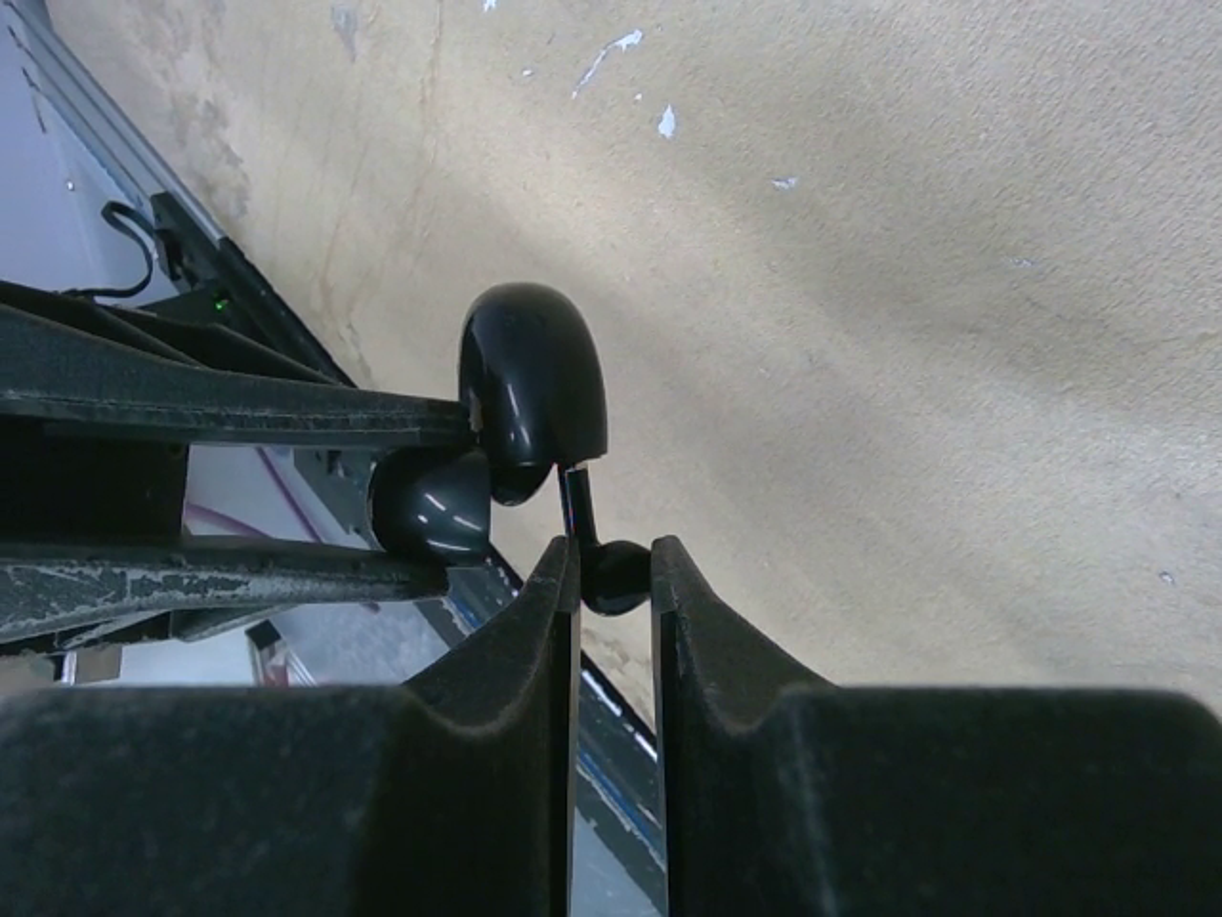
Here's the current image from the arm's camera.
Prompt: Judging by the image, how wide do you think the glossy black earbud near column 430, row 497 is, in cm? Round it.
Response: Best guess: 2 centimeters.

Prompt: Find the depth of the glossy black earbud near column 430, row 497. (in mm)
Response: Approximately 134 millimeters.

